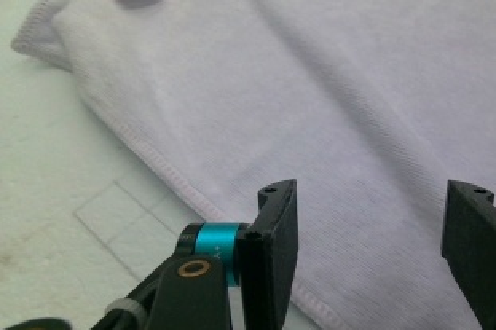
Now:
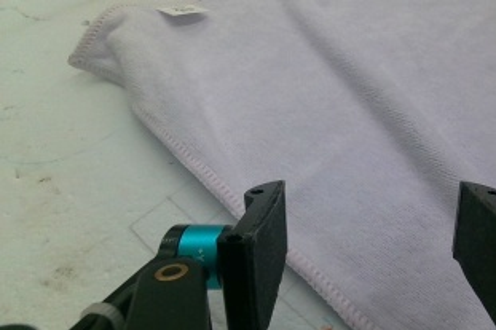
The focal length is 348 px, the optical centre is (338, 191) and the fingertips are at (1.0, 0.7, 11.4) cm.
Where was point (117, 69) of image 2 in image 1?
[63, 53]
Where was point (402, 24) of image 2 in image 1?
[363, 2]
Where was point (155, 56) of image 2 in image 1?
[102, 39]
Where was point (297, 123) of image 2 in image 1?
[250, 103]
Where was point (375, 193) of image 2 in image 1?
[326, 170]
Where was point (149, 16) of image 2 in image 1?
out of view
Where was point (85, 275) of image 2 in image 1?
[23, 262]
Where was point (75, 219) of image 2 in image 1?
[16, 206]
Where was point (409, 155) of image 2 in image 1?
[361, 131]
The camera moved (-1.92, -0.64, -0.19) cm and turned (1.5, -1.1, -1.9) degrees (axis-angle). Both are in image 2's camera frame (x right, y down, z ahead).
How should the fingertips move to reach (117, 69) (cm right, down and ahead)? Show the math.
In image 1: (63, 53)
Lens distortion: small
Without the rotation = (63, 53) rotated by (-1.5, 1.1, 1.9) degrees = (81, 57)
Shift in x = 81 - 117 = -36 px
Pixels from centre = 81 - 338 = -257 px
Depth = (focal length * move right - pixels from centre * move ahead) / shift = (348 * (-1.92) - (-257) * (-0.19)) / (-36) = (-668.16 - 48.83) / (-36) = -716.99 / (-36) = 19.9 cm
Right of the camera ≈ -12.8 cm
Down from the camera ≈ -7.1 cm
From the fingertips = (right, down, depth) - fingertips = (-12.8, -7.1, 19.9) - (1.0, 0.7, 11.4) = (-13.8, -7.8, 8.5) cm
Between the fingers? no
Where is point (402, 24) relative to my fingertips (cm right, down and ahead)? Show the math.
In image 1: (363, 2)
Lens distortion: small
Without the rotation = (363, 2) rotated by (-1.5, 1.1, 1.9) degrees = (375, 14)
Shift in x = 375 - 402 = -27 px
Pixels from centre = 375 - 338 = 37 px
Depth = (focal length * move right - pixels from centre * move ahead) / shift = (348 * (-1.92) - 37 * (-0.19)) / (-27) = (-668.16 - (-7.03)) / (-27) = -661.13 / (-27) = 24.5 cm
Right of the camera ≈ 4.6 cm
Down from the camera ≈ -11.9 cm
From the fingertips = (right, down, depth) - fingertips = (4.6, -11.9, 24.5) - (1.0, 0.7, 11.4) = (3.6, -12.6, 13.1) cm
Between the fingers? no
